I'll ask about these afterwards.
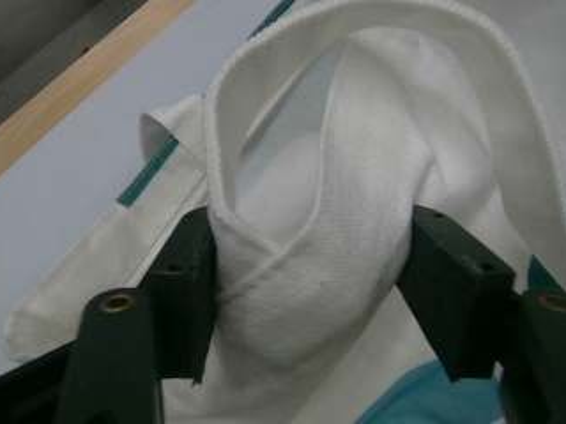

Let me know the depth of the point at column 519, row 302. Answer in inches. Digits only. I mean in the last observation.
3
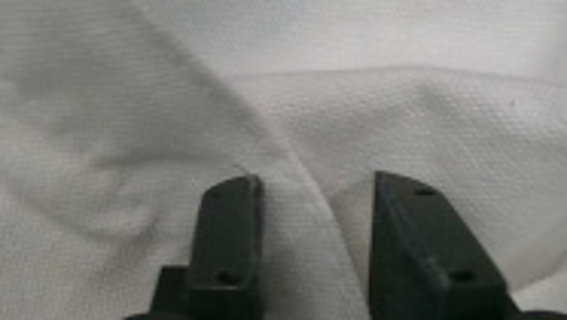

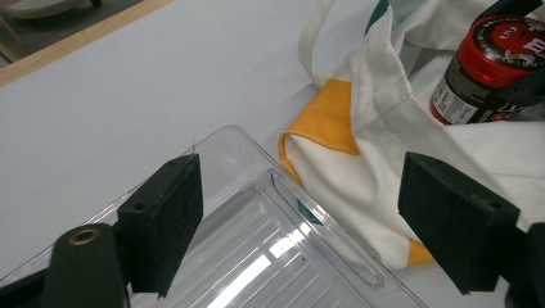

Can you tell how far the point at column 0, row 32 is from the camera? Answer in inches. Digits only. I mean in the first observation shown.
55
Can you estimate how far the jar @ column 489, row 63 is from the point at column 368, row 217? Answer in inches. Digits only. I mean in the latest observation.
5
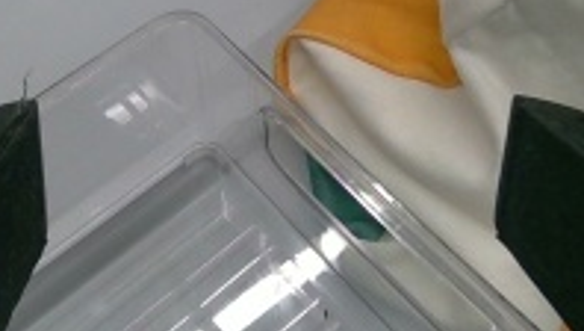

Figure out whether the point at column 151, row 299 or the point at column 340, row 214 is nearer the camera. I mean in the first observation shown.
point at column 151, row 299
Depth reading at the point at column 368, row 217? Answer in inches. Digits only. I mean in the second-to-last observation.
7
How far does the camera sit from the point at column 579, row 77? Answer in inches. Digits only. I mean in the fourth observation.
7
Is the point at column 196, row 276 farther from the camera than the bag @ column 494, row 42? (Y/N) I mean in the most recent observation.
Y
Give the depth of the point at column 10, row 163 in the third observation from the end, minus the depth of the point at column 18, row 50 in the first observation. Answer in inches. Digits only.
-50
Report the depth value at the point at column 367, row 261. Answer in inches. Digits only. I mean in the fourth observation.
9
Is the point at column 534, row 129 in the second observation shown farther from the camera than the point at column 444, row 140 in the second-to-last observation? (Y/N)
N
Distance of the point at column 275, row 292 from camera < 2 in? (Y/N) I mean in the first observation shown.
N
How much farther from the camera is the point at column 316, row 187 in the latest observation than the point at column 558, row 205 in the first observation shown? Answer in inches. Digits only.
5
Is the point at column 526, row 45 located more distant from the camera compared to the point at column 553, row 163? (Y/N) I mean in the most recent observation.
Y
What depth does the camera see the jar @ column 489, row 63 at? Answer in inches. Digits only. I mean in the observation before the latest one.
7
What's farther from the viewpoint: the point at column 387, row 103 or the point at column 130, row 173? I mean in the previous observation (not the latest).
point at column 130, row 173
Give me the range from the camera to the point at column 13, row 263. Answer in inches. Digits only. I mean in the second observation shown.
3
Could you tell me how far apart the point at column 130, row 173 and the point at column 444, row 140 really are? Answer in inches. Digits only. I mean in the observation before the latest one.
10
